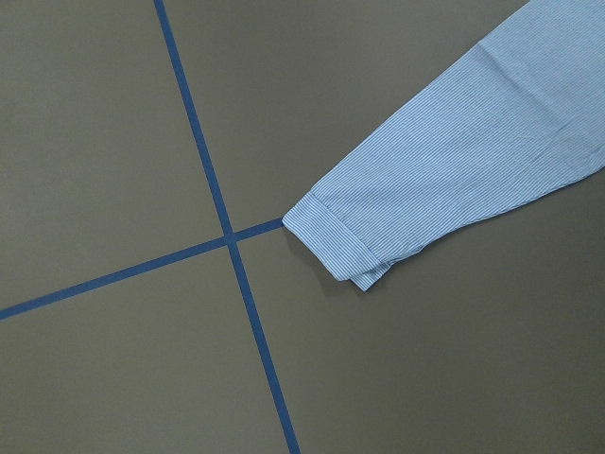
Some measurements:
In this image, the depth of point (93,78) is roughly 0.491 m.
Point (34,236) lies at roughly 0.470 m from the camera.
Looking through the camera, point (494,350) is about 0.430 m away.
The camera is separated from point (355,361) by 0.436 m.
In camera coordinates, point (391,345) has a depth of 0.436 m.
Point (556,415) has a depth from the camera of 0.419 m.
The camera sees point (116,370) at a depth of 0.447 m.
